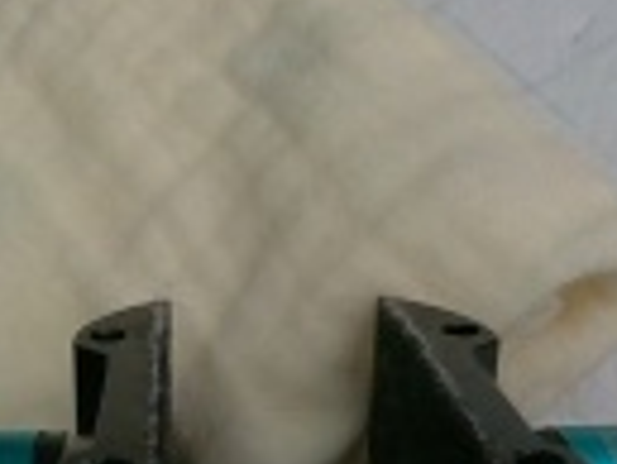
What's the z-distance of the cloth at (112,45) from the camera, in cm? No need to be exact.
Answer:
14 cm
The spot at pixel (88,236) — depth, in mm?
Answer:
118 mm
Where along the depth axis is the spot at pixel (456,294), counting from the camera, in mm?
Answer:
104 mm
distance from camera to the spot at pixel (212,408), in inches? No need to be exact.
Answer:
4 in
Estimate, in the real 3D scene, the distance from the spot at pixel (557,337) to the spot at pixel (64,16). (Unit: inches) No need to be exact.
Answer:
3 in
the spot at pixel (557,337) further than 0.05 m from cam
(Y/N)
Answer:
Y
